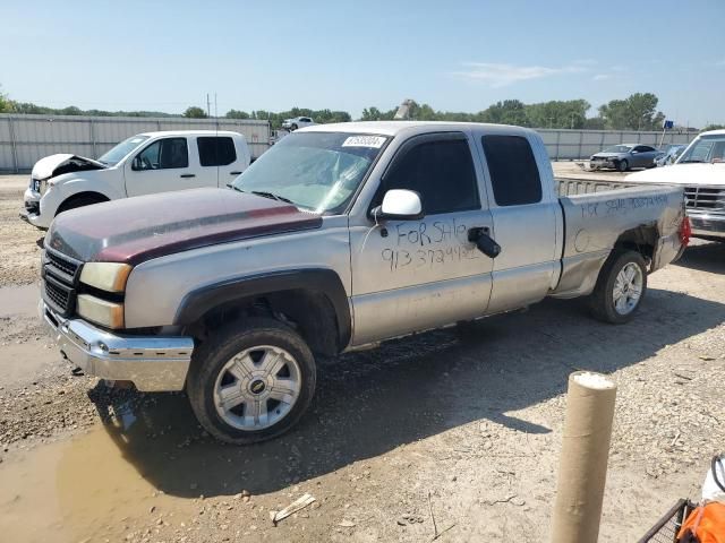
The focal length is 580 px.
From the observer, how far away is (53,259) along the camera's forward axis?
3689 mm

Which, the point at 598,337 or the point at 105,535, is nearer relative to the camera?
the point at 105,535

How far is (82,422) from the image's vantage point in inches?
150

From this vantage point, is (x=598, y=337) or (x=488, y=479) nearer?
(x=488, y=479)

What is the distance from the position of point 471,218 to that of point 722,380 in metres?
2.47

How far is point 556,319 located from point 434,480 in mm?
3310

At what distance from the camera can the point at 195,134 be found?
34.7 ft

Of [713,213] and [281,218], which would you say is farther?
[713,213]

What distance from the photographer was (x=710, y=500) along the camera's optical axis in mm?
2295

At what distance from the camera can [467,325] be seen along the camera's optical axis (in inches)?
227

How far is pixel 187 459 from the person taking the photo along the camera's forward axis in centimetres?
344

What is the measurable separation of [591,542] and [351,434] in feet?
6.05

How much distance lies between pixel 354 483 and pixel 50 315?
219 centimetres

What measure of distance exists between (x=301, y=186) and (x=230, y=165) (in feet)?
23.4

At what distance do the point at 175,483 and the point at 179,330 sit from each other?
852 millimetres

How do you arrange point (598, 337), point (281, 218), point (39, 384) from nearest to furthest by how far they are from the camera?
1. point (281, 218)
2. point (39, 384)
3. point (598, 337)

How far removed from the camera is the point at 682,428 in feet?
12.8

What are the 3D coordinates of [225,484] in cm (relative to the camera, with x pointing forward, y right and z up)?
(321, -76, -119)

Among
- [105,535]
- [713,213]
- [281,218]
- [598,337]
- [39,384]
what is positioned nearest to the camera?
[105,535]

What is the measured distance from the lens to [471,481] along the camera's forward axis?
3.26 m

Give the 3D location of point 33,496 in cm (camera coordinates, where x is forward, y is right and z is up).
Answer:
(310, -177, -121)

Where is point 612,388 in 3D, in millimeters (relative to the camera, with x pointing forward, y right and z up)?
(1946, 845, -397)

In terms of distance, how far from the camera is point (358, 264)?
376 centimetres
